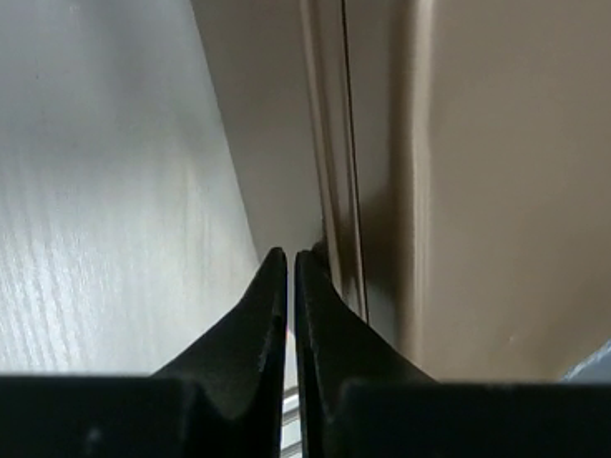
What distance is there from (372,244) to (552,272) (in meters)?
0.056

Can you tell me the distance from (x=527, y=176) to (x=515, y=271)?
27 millimetres

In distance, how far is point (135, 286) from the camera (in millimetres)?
185

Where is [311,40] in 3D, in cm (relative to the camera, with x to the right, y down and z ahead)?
(0.1, -3.1, 10.4)

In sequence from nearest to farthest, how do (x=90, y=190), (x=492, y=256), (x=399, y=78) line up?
(x=399, y=78), (x=492, y=256), (x=90, y=190)

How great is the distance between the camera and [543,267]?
0.490ft

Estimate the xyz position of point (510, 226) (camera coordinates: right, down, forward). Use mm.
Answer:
(41, -1, 129)

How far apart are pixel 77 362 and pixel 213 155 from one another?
0.076 m

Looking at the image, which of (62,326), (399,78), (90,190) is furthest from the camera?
(62,326)

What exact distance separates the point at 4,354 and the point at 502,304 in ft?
0.423

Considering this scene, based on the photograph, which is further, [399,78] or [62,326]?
[62,326]

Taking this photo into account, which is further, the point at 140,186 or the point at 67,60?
the point at 140,186

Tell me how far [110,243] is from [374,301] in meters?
0.076

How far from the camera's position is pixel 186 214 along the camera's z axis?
0.585ft

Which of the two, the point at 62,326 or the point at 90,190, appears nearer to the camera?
the point at 90,190

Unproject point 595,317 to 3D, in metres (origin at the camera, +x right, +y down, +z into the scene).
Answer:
(0.083, 0.025, 0.189)

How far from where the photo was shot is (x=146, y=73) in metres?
0.145

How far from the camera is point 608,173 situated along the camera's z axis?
14.1 cm

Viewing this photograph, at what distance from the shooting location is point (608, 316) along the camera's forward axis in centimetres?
19.5

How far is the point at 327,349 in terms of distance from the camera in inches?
3.58

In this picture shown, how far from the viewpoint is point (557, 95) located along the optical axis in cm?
11.3

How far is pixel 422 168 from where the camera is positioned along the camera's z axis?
0.338 ft
